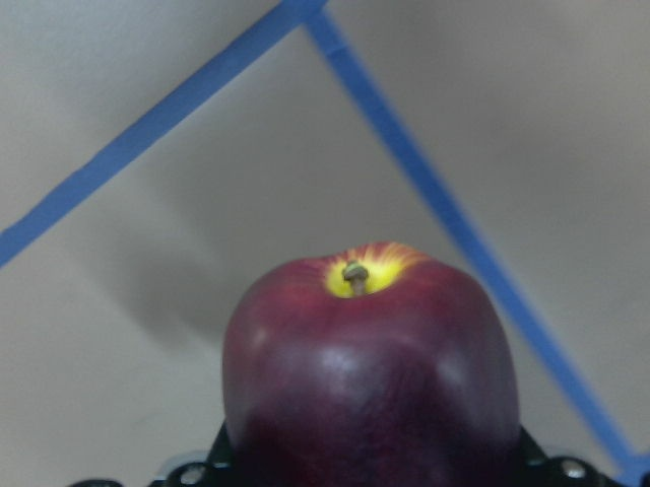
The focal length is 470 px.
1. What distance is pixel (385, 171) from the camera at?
0.179 m
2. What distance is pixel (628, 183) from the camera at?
0.185 m
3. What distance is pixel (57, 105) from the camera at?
0.168 m
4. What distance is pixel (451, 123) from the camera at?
0.177 m
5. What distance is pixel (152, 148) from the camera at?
0.173 m
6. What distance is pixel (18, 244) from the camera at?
0.175 m
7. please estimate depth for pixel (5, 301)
0.178 m
